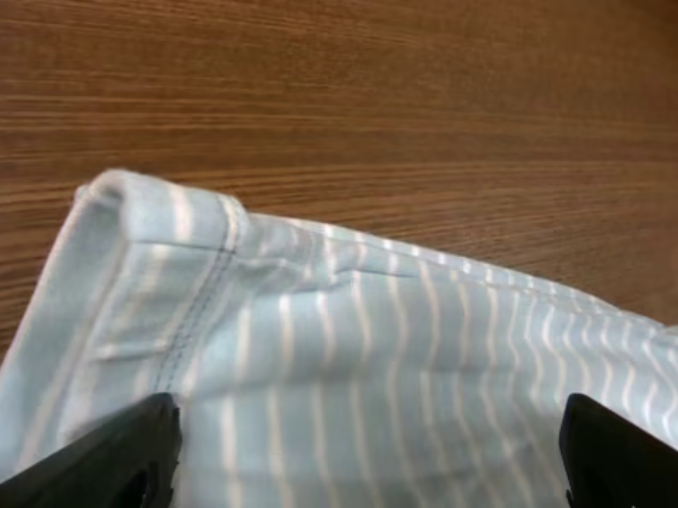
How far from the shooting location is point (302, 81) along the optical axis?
16.0cm

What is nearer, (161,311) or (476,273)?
(161,311)

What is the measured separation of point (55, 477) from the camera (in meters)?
0.065

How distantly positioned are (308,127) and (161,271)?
0.079 metres

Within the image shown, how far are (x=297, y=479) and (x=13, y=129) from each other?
0.111 m

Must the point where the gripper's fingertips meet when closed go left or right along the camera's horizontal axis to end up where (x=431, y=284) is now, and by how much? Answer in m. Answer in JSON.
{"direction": "right", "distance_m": 0.022}

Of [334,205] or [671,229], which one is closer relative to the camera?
[334,205]

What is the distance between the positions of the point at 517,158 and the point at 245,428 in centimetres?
15.3

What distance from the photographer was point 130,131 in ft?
0.427

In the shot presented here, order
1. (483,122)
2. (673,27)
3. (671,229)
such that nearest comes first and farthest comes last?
(483,122) < (671,229) < (673,27)

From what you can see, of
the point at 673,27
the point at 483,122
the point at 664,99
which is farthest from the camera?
the point at 673,27

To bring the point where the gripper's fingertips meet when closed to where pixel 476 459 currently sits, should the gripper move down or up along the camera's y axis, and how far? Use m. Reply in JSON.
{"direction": "down", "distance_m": 0.025}

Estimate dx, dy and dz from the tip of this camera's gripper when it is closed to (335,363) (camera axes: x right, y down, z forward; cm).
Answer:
(-0.7, -0.6, 2.5)

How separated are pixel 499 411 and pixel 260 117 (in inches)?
4.63

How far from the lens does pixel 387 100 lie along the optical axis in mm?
173

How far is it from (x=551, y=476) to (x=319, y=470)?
0.075m

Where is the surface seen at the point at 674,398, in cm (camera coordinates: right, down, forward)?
(12.6, 5.4, 16.1)

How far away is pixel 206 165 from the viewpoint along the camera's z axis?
0.444 feet

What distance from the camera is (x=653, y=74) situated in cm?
27.4

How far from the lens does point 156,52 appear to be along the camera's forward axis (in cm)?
14.2

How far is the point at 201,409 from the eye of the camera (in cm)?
10.6

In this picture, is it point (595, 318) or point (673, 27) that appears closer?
point (595, 318)

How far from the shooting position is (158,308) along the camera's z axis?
0.323 feet

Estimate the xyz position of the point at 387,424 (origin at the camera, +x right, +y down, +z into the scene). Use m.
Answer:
(0.013, 0.046, 0.122)

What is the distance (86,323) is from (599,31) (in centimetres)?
30.5

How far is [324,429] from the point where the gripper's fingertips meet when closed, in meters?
0.025

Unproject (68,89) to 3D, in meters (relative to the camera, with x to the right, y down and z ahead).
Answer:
(-0.072, -0.044, 0.128)
